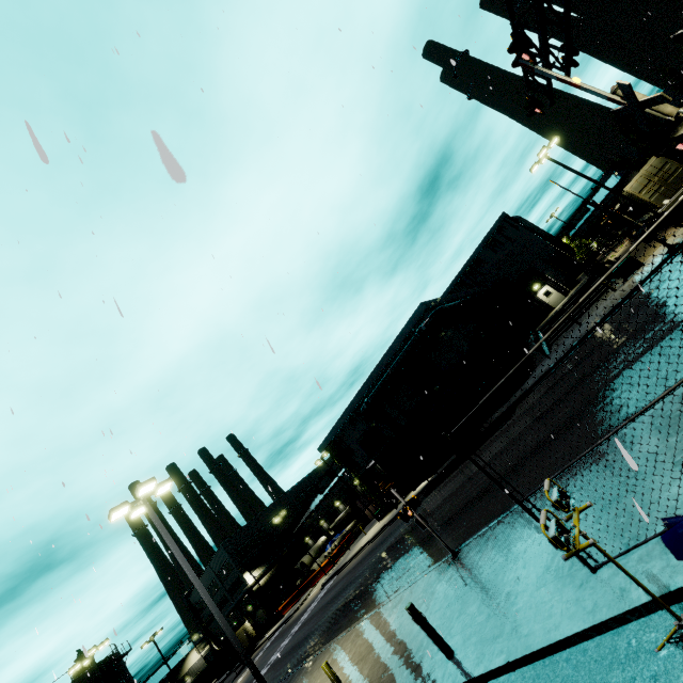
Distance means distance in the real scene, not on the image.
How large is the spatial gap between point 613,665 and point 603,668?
0.48 ft

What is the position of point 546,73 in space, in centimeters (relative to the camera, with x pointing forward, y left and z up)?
(822, -494, 646)

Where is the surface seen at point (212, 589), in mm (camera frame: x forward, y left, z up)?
(63875, 24053, -46409)

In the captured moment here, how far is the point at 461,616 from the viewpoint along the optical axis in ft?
26.3

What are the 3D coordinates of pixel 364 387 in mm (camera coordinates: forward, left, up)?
(35625, -2394, -4843)

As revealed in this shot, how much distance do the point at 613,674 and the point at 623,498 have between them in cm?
307

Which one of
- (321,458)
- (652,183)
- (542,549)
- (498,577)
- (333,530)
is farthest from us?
(333,530)

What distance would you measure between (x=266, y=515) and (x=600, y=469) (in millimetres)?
69214

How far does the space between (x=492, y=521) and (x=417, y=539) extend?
9.49 m

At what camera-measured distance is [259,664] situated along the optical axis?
34.9 metres

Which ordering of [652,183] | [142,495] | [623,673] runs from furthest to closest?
[652,183]
[142,495]
[623,673]

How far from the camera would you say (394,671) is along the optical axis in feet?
28.7

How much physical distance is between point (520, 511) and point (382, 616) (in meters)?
7.28

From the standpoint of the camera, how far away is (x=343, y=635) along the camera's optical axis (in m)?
15.4

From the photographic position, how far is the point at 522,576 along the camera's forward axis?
23.6ft

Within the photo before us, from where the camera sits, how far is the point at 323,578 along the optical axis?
4531 cm

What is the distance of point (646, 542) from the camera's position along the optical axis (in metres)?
5.11

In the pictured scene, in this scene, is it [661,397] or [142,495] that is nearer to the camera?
[661,397]

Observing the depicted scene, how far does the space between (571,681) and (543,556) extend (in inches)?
105

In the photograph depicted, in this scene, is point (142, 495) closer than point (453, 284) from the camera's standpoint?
Yes

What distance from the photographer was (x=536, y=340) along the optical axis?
98.6 ft

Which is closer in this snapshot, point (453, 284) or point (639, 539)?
point (639, 539)

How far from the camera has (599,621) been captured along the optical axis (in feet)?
15.7
